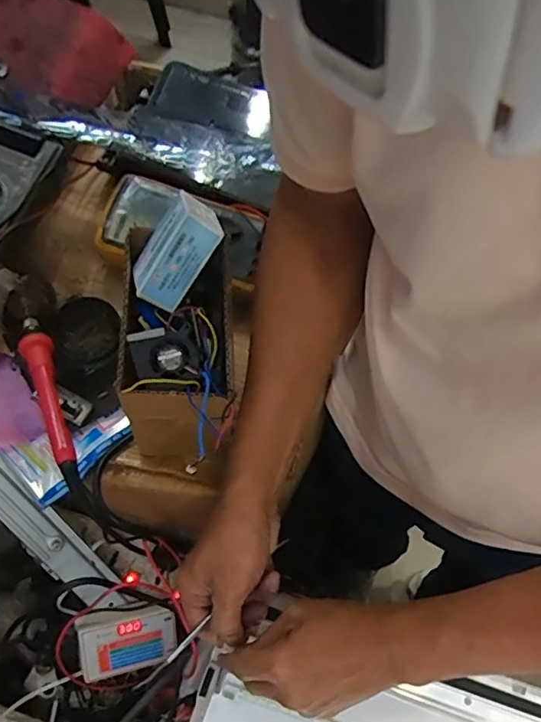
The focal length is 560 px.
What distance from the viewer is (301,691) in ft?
1.071

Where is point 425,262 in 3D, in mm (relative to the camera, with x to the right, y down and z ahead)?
(72, -43, 279)

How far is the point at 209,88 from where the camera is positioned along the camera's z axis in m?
0.646

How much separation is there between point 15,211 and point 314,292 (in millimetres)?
277

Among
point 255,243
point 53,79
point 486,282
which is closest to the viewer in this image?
point 486,282

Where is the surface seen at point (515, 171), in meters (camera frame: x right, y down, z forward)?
(0.091, -0.067, 0.231)

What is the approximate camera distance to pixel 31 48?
63.3cm

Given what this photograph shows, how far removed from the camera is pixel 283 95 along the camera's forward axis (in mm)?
342

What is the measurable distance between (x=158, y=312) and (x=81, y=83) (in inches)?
13.34

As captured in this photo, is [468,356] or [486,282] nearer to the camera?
[486,282]

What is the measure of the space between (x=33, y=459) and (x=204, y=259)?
0.235 m

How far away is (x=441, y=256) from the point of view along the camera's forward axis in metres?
0.271

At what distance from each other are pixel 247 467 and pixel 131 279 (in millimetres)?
162

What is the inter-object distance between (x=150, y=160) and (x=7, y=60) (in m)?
0.198

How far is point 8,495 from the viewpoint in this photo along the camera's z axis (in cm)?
48.5

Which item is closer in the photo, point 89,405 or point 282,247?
point 282,247

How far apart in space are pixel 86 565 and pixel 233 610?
0.754 ft

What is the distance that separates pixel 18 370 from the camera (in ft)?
1.651

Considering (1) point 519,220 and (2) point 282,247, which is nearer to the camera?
(1) point 519,220

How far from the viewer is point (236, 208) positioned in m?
0.573

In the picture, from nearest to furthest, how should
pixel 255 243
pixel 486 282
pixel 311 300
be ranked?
pixel 486 282, pixel 311 300, pixel 255 243

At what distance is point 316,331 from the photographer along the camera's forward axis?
412 mm

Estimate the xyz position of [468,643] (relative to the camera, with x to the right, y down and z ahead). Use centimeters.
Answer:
(12.0, 17.0, 31.2)
